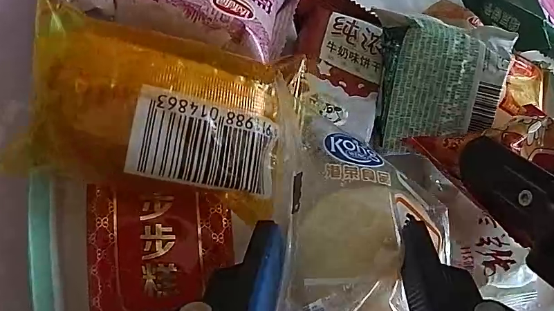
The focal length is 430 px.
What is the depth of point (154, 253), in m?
0.132
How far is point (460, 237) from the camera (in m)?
0.171
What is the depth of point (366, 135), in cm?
16.8
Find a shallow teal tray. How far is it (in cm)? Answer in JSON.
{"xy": [38, 244], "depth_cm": 10.4}
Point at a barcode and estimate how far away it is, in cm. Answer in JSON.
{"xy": [158, 100], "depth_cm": 10.1}
